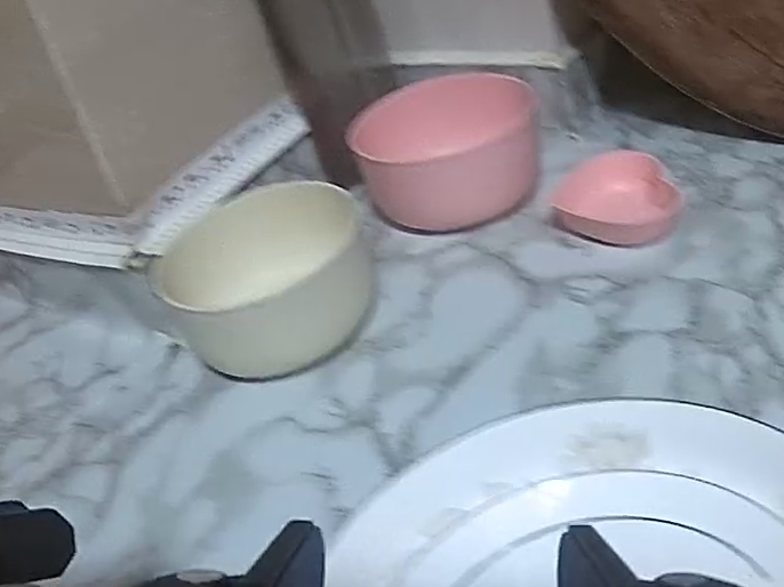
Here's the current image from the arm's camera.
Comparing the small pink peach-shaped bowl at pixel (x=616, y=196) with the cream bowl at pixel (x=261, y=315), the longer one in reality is the cream bowl.
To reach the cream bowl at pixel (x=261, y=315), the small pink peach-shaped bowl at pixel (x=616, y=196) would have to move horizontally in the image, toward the left.
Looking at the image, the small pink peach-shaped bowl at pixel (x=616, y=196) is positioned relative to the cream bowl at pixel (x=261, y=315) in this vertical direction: up.
